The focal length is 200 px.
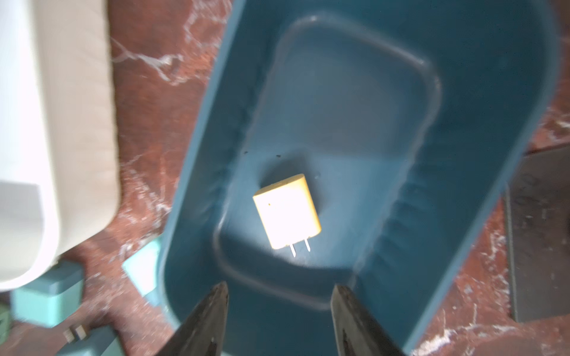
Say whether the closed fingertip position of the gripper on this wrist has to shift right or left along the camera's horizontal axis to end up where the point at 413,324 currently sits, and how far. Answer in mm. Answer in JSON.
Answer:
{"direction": "right", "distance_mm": 84}

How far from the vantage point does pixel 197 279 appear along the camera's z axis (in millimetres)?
152

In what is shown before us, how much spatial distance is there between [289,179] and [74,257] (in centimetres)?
22.4

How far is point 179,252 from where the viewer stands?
133 mm

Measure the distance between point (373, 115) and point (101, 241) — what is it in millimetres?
271

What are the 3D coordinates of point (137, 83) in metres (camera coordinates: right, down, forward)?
(-0.120, -0.076, 0.171)

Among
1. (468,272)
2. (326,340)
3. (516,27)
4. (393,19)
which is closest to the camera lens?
(516,27)

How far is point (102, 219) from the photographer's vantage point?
0.162 meters

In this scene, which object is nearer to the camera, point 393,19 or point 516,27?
point 516,27

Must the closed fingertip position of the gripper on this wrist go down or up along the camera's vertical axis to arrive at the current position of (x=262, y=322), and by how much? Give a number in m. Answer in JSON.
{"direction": "down", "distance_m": 0.054}

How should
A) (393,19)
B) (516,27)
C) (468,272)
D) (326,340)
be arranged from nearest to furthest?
(516,27), (393,19), (326,340), (468,272)

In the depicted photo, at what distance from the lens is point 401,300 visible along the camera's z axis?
0.456 feet

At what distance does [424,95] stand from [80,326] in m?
0.380

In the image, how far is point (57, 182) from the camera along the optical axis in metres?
0.119

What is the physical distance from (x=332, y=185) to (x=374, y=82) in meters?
0.083

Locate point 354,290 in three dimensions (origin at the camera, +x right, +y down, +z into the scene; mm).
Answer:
(70, 94, 182)

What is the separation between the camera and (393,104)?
0.161 metres

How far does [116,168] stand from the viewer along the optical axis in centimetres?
17.1

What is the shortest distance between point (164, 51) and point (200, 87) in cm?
4.0

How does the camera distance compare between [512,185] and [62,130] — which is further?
[512,185]

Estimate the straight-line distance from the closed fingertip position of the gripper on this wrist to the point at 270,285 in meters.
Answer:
0.100

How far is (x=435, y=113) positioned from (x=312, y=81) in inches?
3.99

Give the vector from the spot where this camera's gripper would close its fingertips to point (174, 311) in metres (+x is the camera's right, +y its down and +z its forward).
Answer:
(-0.066, 0.028, 0.031)

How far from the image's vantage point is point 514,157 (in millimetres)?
106

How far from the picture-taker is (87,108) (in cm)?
14.0

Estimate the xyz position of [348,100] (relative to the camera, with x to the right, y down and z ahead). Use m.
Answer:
(0.056, -0.060, 0.162)

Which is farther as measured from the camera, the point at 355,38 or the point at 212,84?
the point at 355,38
